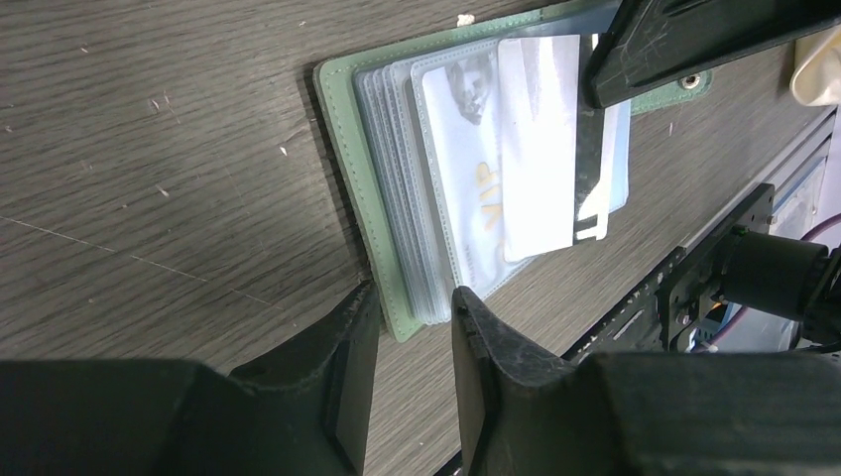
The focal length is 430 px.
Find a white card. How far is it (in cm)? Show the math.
Position in the image: (536, 149)
Edges: (539, 38), (539, 253)
Span in pixels = 253 - 38 = 215 px
True span: about 8.4 cm
Depth = focal length * true span / span in pixels = 430 * 8.4 / 215 = 16.8 cm
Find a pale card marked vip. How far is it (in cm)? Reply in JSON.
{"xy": [465, 199], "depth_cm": 15.2}
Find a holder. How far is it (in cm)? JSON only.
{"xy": [343, 149], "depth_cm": 13.1}
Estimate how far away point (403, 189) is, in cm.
14.2
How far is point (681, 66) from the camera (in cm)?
15.8
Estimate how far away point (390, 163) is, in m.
0.138
